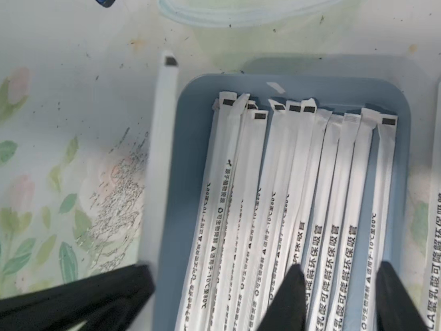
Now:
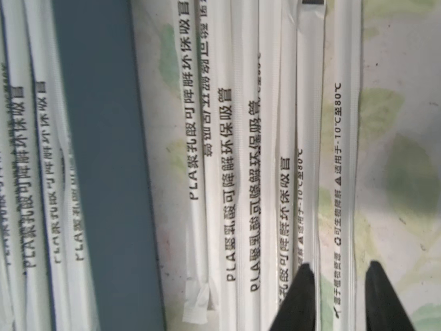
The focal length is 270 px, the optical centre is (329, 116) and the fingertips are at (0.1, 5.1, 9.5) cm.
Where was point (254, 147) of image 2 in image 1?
out of view
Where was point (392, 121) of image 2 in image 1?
out of view
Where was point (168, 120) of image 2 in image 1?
[410, 266]
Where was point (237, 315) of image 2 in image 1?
out of view
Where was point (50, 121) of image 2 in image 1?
[353, 254]
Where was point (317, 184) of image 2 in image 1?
out of view
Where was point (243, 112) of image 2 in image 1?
out of view
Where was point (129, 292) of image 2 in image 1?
out of view
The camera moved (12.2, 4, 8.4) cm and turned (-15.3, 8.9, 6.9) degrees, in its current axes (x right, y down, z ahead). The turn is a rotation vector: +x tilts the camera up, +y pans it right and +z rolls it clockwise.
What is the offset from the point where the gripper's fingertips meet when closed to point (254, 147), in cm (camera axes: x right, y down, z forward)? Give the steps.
In image 1: out of view, so can't triangulate
Depth by eye ~ 13.4 cm
Right of the camera ~ -3.8 cm
Down from the camera ~ 1.4 cm
From the fingertips = (right, down, depth) - fingertips = (-3.8, 1.4, 13.4) - (0.1, 5.1, 9.5) = (-3.9, -3.7, 3.9) cm
Would closing now pinch that exact spot? no
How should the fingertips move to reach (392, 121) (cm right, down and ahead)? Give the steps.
In image 1: out of view, so can't triangulate
Depth by eye ~ 12.9 cm
Right of the camera = (x - centre x) * depth / focal length = (392 - 329) * 12.9 / 270 = 3.0 cm
Down from the camera = (y - centre y) * depth / focal length = (121 - 116) * 12.9 / 270 = 0.2 cm
From the fingertips = (right, down, depth) - fingertips = (3.0, 0.2, 12.9) - (0.1, 5.1, 9.5) = (2.9, -4.9, 3.4) cm
Would closing now pinch that exact spot? no
